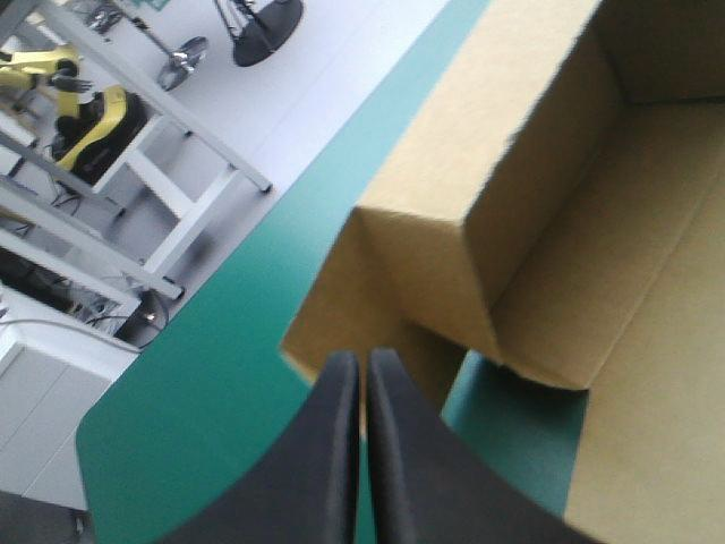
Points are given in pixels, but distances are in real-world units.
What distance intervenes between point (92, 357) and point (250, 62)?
5.716 feet

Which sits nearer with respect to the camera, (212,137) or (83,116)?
(212,137)

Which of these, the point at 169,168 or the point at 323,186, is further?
the point at 169,168

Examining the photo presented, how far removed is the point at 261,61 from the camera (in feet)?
9.231

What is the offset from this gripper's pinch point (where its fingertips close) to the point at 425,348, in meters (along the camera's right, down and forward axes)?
(0.048, 0.046, 0.294)

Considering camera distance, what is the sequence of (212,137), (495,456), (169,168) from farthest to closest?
(169,168) > (212,137) > (495,456)

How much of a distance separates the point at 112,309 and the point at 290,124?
3.364 feet

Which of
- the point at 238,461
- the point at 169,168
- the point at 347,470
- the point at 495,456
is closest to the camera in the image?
the point at 347,470

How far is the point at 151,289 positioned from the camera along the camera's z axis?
224.4 cm

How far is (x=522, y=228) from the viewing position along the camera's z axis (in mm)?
467

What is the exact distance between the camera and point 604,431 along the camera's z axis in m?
0.385

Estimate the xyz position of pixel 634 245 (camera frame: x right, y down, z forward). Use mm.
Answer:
(213, 1, 434)

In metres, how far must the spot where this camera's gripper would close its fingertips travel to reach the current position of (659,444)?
0.324

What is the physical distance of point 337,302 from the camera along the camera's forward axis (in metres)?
0.347

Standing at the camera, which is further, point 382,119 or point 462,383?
point 382,119

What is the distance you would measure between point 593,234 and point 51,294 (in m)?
2.109

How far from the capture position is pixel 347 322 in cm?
35.7

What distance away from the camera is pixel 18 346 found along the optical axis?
1444 mm

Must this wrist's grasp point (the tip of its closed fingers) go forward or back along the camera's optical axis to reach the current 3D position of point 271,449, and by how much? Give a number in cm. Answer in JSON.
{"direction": "back", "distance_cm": 4.0}

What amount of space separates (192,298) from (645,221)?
0.553 metres

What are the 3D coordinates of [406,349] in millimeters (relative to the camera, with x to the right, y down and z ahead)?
(34, 76, 401)

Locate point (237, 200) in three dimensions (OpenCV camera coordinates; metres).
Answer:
(-0.497, -0.182, 2.311)

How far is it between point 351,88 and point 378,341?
1.954 m

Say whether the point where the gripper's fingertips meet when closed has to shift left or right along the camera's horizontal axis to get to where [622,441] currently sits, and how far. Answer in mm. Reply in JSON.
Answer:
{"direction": "right", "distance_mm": 174}

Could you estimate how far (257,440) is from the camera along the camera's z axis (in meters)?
0.564

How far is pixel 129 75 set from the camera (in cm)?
172.2

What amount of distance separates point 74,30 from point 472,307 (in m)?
1.653
